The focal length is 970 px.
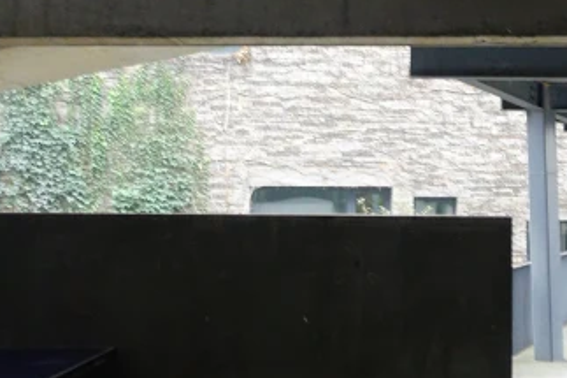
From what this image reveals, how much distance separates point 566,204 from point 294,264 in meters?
14.9

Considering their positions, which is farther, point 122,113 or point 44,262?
point 122,113

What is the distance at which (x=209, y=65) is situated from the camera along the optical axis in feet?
66.3

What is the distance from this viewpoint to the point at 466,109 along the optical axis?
1914 cm

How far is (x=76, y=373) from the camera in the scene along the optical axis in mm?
4895

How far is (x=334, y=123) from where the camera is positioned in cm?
1942

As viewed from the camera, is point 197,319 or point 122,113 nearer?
point 197,319

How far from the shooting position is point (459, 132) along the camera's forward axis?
19068mm

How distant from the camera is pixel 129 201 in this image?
20491 millimetres

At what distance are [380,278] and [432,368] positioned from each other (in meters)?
0.58

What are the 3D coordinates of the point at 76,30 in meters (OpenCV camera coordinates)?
(-1.19, -0.92, 5.86)

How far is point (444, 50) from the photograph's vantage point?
8.58 metres

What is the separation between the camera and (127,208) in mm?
20352

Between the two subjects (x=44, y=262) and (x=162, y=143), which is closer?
(x=44, y=262)

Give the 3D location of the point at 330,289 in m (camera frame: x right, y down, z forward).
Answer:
(0.27, 0.56, 5.46)

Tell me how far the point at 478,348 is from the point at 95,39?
2.88 meters

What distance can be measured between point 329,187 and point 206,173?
8.47ft

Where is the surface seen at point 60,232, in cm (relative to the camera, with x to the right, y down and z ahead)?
(-125, 25, 574)

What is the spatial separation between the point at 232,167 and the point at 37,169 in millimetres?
3771

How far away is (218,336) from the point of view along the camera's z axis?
5.56m

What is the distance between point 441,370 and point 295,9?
2.22 meters
